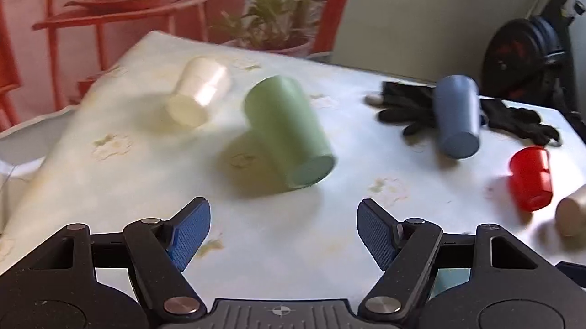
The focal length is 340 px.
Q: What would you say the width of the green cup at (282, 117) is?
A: The green cup at (282, 117) has a width of 5.8 centimeters.
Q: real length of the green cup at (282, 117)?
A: Measured end to end, the green cup at (282, 117) is approximately 11.4 centimeters.
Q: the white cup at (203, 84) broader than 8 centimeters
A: no
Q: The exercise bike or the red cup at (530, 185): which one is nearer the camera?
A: Comparing how far the exercise bike and the red cup at (530, 185) are from the camera, the nearer is the red cup.
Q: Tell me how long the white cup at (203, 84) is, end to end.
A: Based on the photo, the length of the white cup at (203, 84) is estimated at 8.0 centimeters.
